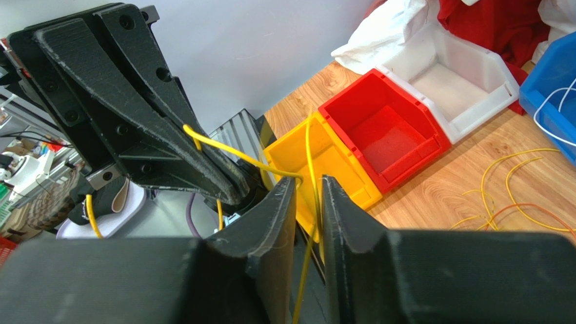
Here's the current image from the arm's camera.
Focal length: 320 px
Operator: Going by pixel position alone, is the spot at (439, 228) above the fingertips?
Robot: No
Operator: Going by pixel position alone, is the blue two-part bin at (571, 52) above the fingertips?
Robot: Yes
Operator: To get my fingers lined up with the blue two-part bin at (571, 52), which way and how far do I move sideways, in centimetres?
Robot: 30 cm right
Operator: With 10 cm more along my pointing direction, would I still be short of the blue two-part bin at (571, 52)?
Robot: Yes
